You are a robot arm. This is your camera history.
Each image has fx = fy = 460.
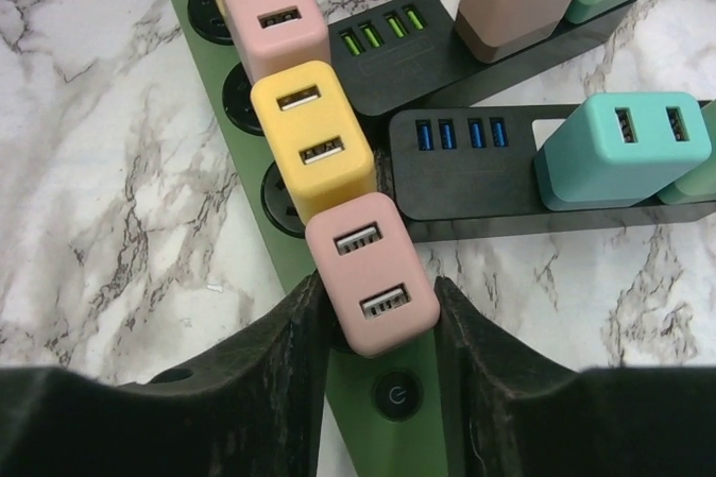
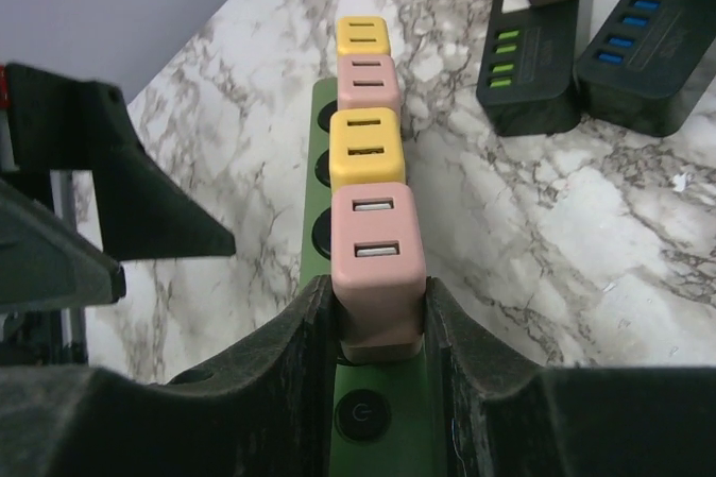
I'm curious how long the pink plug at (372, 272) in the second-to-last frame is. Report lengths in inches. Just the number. 1.6
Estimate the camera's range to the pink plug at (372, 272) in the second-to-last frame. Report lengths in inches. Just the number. 4.7
